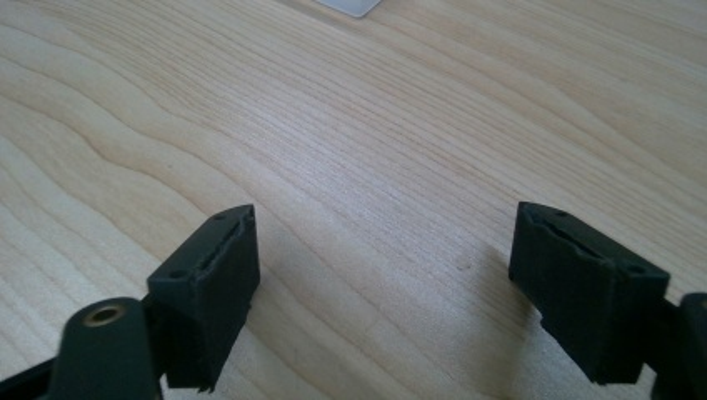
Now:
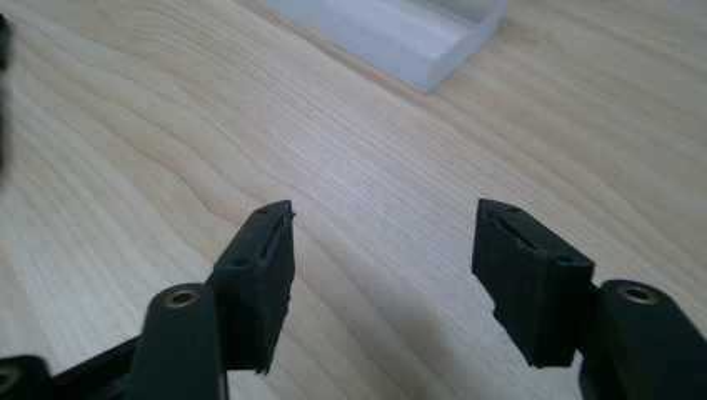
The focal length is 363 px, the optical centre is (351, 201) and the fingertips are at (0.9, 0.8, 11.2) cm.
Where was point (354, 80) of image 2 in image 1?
[277, 11]
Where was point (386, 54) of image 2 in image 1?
out of view
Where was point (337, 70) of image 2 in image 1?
[258, 2]
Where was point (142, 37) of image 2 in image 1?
out of view
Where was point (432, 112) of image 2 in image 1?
[368, 36]
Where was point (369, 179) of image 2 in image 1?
[305, 113]
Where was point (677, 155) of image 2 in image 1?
[635, 59]
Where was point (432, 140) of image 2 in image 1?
[368, 64]
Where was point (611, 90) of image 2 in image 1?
[559, 2]
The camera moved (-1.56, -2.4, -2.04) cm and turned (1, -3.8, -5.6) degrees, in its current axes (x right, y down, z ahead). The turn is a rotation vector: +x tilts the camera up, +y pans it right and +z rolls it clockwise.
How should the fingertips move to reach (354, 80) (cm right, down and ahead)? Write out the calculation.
In image 1: (277, 11)
Lens distortion: small
Corrected for the turn = (277, 11) rotated by (-1, 3.8, 5.6) degrees = (320, 16)
Parallax in y = 16 - 80 = -64 px
Pixels from centre = 16 - 201 = -185 px
Depth = (focal length × move down - pixels from centre × move ahead) / parallax = (363 × (-2.4) - (-185) × (-2.04)) / (-64) = (-871.2 - 377.4) / (-64) = -1248.6 / (-64) = 19.5 cm
Right of the camera = (x - centre x) × depth / focal length = (354 - 351) × 19.5 / 363 = 0.2 cm
Down from the camera = (y - centre y) × depth / focal length = (80 - 201) × 19.5 / 363 = -6.5 cm
From the fingertips = (right, down, depth) - fingertips = (0.2, -6.5, 19.5) - (0.9, 0.8, 11.2) = (-0.7, -7.3, 8.3) cm
Between the fingers? no
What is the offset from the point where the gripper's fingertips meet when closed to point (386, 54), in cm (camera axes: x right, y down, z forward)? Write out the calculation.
In image 1: out of view, so can't triangulate
Estimated depth ≈ 18.3 cm
Right of the camera = (x - centre x) × depth / focal length = (386 - 351) × 18.3 / 363 = 1.8 cm
Down from the camera = (y - centre y) × depth / focal length = (54 - 201) × 18.3 / 363 = -7.4 cm
From the fingertips = (right, down, depth) - fingertips = (1.8, -7.4, 18.3) - (0.9, 0.8, 11.2) = (0.9, -8.2, 7.1) cm
Between the fingers? no
